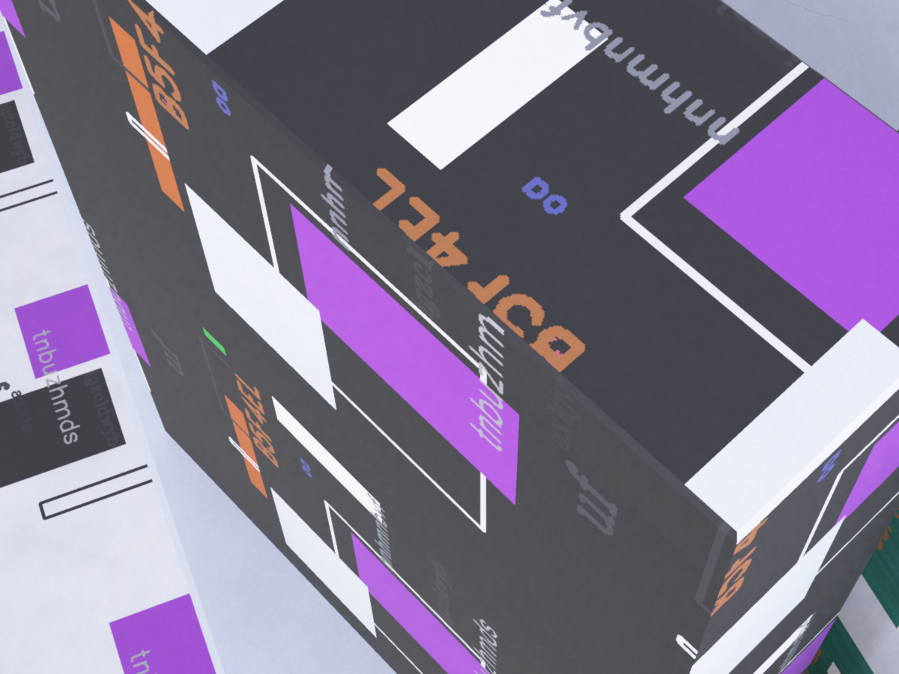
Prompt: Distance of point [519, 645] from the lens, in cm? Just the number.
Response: 27.8

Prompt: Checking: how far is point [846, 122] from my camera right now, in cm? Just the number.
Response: 20.4

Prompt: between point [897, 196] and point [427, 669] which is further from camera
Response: point [427, 669]

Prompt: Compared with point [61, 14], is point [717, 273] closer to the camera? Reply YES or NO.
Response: YES

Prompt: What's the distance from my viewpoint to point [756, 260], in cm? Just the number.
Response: 19.4

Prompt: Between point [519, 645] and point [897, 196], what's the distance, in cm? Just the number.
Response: 11.5

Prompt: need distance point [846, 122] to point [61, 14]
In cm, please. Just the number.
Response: 12.0

